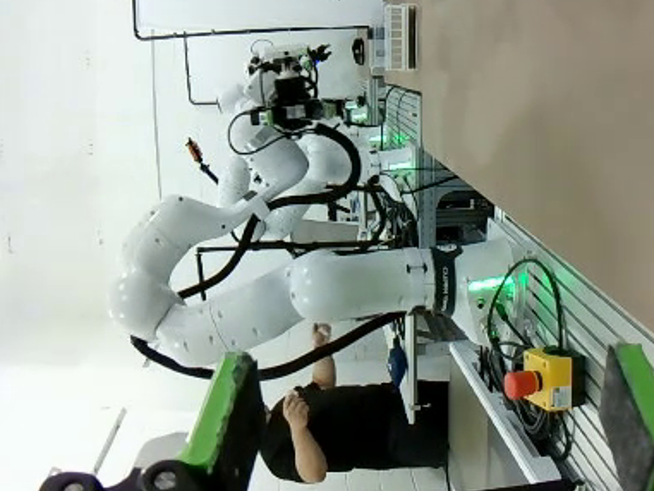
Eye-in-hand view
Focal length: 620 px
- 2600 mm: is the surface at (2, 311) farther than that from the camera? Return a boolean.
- true
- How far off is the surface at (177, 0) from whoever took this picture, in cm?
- 404.1 cm from the camera.
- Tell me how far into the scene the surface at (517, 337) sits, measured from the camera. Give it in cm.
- It's 99.7 cm away.
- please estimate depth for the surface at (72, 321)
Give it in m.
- Looks like 5.261 m.
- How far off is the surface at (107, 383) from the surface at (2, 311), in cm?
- Around 162.5 cm, point to point.
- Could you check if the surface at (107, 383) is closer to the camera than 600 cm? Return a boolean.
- true
